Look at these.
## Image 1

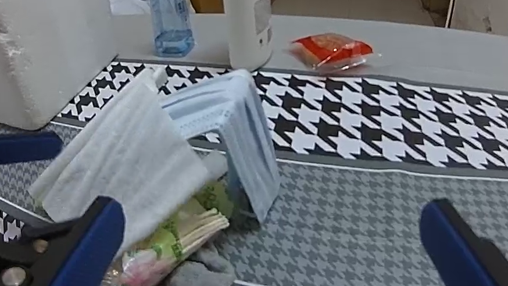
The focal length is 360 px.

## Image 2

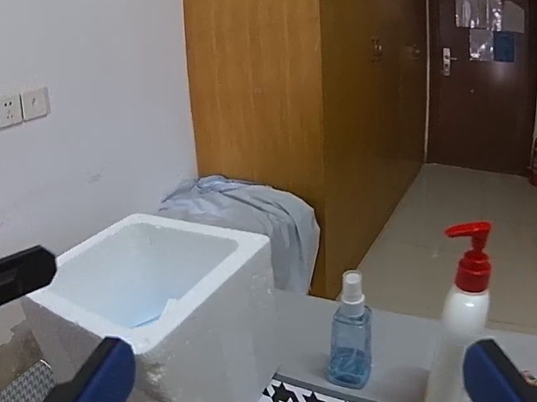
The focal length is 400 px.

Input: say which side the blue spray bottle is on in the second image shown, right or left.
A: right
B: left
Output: A
